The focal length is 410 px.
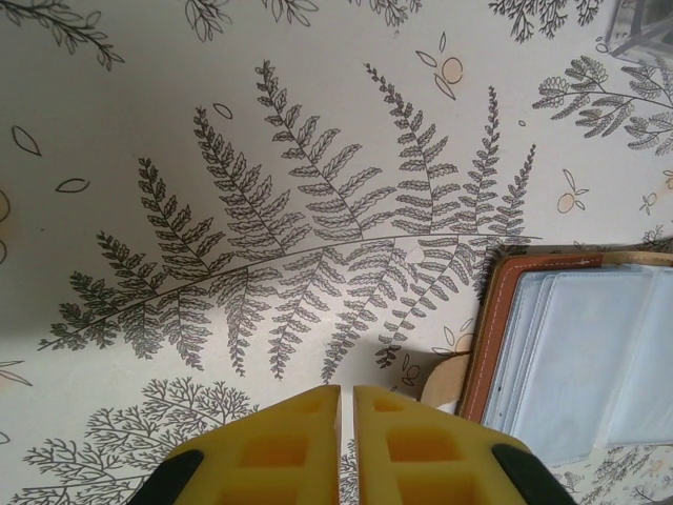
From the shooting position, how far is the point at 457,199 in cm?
13.7

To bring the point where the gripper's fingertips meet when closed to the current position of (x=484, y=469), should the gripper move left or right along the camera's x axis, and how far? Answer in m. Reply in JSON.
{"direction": "right", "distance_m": 0.018}

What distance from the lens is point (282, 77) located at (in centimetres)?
10.4

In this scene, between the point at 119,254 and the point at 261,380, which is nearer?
the point at 119,254

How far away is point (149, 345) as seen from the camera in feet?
0.37

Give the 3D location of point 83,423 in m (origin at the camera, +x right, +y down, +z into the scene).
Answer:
(-0.072, 0.047, 0.113)

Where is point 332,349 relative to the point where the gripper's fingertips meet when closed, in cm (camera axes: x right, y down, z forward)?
(-0.4, -0.2, 4.4)

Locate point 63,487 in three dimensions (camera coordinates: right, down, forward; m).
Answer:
(-0.080, 0.067, 0.117)

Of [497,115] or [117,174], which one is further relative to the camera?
[497,115]

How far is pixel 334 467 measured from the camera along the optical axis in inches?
2.37

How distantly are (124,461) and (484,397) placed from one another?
0.13m

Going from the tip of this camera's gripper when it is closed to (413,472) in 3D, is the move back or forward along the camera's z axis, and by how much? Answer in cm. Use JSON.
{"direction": "back", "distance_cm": 3.7}

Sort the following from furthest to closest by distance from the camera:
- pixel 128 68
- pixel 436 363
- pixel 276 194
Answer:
pixel 436 363, pixel 276 194, pixel 128 68

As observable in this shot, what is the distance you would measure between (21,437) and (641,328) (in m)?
0.23

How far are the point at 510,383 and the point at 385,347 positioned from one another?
60 millimetres

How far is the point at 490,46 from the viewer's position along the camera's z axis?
4.87 inches

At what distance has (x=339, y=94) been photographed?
0.364ft

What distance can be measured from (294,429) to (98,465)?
8.6cm

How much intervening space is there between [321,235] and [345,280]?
0.058 feet

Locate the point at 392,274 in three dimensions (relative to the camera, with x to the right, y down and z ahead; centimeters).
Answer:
(1.8, 0.7, 13.7)

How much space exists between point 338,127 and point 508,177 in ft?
0.22

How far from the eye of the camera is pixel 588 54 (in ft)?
0.46

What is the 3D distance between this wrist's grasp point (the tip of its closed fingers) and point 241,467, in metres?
0.04

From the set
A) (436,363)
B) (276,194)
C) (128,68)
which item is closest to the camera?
(128,68)

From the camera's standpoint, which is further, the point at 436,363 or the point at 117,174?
the point at 436,363

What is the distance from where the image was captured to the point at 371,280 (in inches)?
5.29

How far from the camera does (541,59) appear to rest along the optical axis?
0.433 ft
